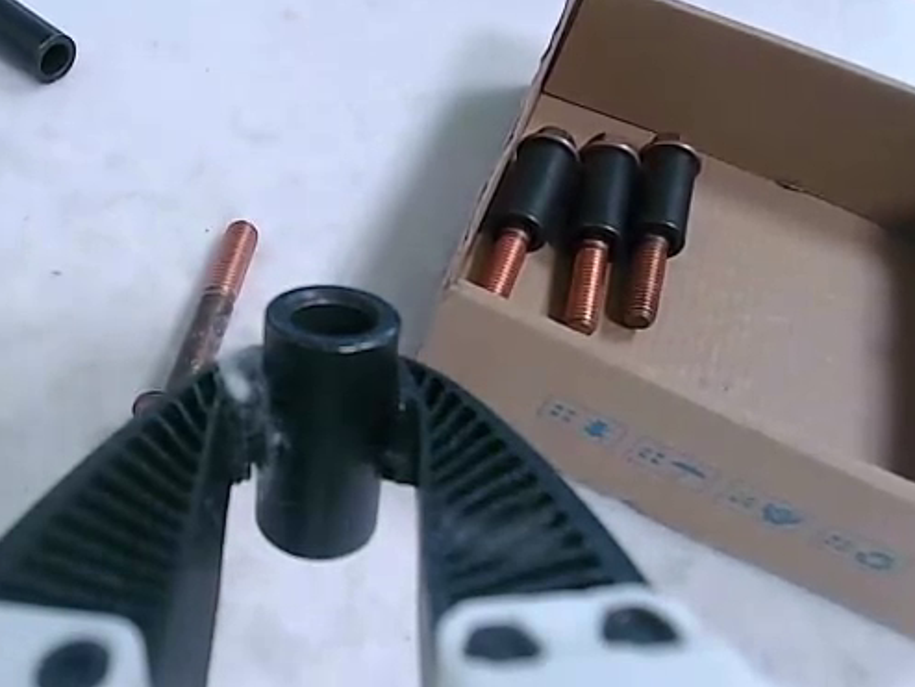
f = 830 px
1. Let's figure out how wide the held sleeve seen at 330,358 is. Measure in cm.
That'd be about 2.1 cm.
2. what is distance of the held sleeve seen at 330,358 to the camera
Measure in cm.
It's 11.6 cm away.
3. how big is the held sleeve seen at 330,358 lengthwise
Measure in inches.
1.6 in or so.
